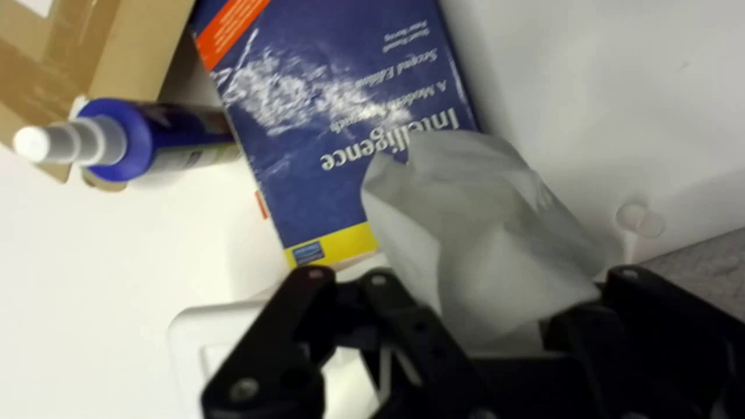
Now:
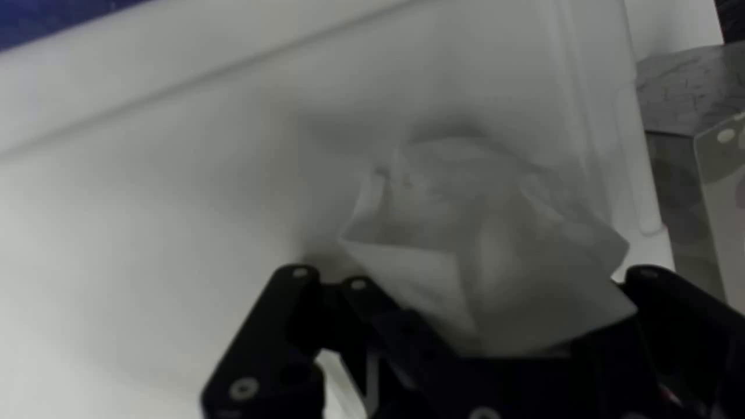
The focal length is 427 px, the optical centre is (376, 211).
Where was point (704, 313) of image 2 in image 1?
on the gripper
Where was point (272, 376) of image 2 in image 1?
on the gripper
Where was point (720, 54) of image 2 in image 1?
out of view
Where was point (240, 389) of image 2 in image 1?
on the gripper
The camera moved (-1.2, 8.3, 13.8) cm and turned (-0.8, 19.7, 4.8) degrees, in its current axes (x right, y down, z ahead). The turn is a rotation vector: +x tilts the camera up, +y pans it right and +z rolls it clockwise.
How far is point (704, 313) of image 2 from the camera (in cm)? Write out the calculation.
Same point in image 1: it moves with the camera, so can't triangulate
Estimated depth ~ 10.4 cm
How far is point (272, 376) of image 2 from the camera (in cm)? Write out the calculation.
Same point in image 1: it moves with the camera, so can't triangulate
Estimated depth ~ 8.6 cm
